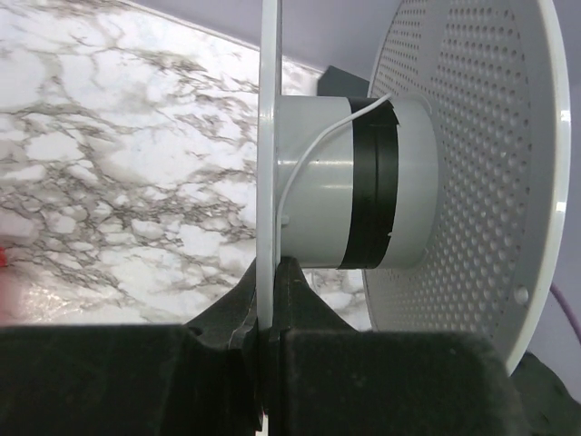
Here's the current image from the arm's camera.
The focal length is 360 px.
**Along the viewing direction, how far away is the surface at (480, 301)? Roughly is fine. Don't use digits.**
Eleven centimetres.

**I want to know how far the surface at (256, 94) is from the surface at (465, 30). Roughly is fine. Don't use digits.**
Fifty centimetres.

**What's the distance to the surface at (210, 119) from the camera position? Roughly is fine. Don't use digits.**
Fifty-four centimetres.

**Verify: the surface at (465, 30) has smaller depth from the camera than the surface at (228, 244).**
Yes.

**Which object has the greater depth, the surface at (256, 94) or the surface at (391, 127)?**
The surface at (256, 94).

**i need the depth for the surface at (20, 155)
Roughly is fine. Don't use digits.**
Forty-one centimetres.

